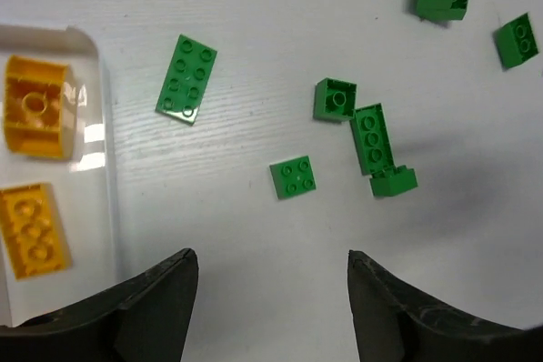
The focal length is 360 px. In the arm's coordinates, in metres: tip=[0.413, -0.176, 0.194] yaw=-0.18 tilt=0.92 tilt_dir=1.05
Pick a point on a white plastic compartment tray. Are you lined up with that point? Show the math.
White plastic compartment tray: at (84, 180)
Spot straight below the gripper: (200, 231)
Error right in the image: about -0.089 m
Error up in the image: about 0.041 m
Image right, in the arm's axes = (cos(yaw), sin(yaw)) = (cos(-0.18), sin(-0.18)) = (0.984, -0.179)
Image up, in the arm's axes = (-sin(yaw), cos(yaw)) = (0.179, 0.984)
Move = error right * image right + error up * image up = -0.089 * (0.984, -0.179) + 0.041 * (0.179, 0.984) = (-0.080, 0.056) m
Goal = tip + move = (0.413, -0.176) + (-0.080, 0.056) = (0.333, -0.120) m
Distance to move = sqrt((-0.080)^2 + 0.056^2) = 0.098 m
Lined up (within 0.02 m)? 0.098 >= 0.02, so no
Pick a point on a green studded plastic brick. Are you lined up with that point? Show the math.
Green studded plastic brick: at (193, 59)
Spot straight below the gripper: (200, 231)
Error right in the image: about -0.007 m
Error up in the image: about 0.139 m
Image right, in the arm's axes = (cos(yaw), sin(yaw)) = (cos(-0.18), sin(-0.18)) = (0.984, -0.179)
Image up, in the arm's axes = (-sin(yaw), cos(yaw)) = (0.179, 0.984)
Move = error right * image right + error up * image up = -0.007 * (0.984, -0.179) + 0.139 * (0.179, 0.984) = (0.018, 0.138) m
Goal = tip + move = (0.413, -0.176) + (0.018, 0.138) = (0.431, -0.038) m
Distance to move = sqrt(0.018^2 + 0.138^2) = 0.139 m
Lined up (within 0.02 m)? 0.139 >= 0.02, so no
